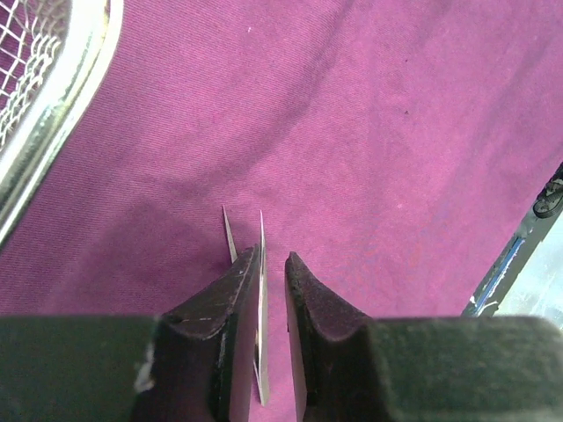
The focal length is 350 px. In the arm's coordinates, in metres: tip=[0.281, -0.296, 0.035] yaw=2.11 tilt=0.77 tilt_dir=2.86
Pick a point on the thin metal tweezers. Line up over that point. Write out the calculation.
Thin metal tweezers: pixel (262, 389)
Going straight down, the gripper lands at: (251, 243)
Error right in the picture ≈ 0.005 m
Error up in the picture ≈ -0.094 m
Picture right, in the arm's axes = (cos(yaw), sin(yaw)) = (cos(2.11), sin(2.11)) = (-0.513, 0.858)
Picture up, in the arm's axes = (-sin(yaw), cos(yaw)) = (-0.858, -0.513)
Move = error right * picture right + error up * picture up = 0.005 * (-0.513, 0.858) + (-0.094) * (-0.858, -0.513) = (0.078, 0.053) m
New position = tip + move = (0.281, -0.296) + (0.078, 0.053) = (0.359, -0.243) m
Distance to move = sqrt(0.078^2 + 0.053^2) = 0.094 m
Already lined up (within 0.02 m)? 0.094 >= 0.02, so no
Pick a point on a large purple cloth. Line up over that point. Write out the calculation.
Large purple cloth: pixel (390, 129)
Going straight down, the gripper lands at: (251, 243)
Error right in the picture ≈ 0.090 m
Error up in the picture ≈ 0.045 m
Picture right, in the arm's axes = (cos(yaw), sin(yaw)) = (cos(2.11), sin(2.11)) = (-0.513, 0.858)
Picture up, in the arm's axes = (-sin(yaw), cos(yaw)) = (-0.858, -0.513)
Move = error right * picture right + error up * picture up = 0.090 * (-0.513, 0.858) + 0.045 * (-0.858, -0.513) = (-0.085, 0.054) m
New position = tip + move = (0.281, -0.296) + (-0.085, 0.054) = (0.196, -0.242) m
Distance to move = sqrt((-0.085)^2 + 0.054^2) = 0.101 m
Already lined up (within 0.02 m)? 0.101 >= 0.02, so no
